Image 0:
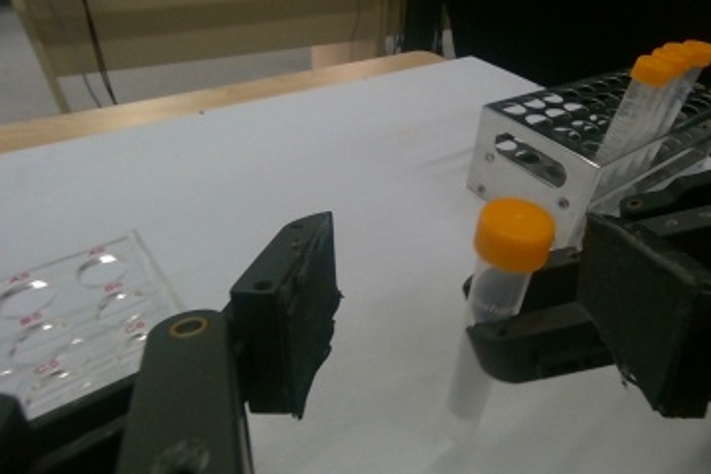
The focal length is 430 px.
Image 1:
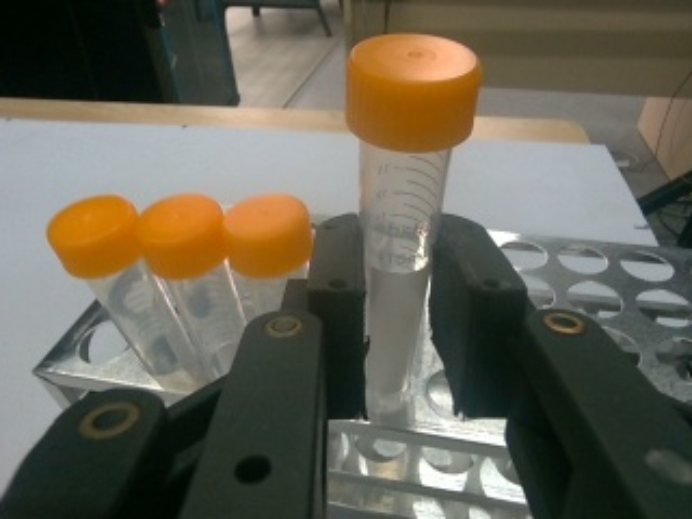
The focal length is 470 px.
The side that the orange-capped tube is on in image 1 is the left.
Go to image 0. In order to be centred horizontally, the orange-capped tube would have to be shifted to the left.
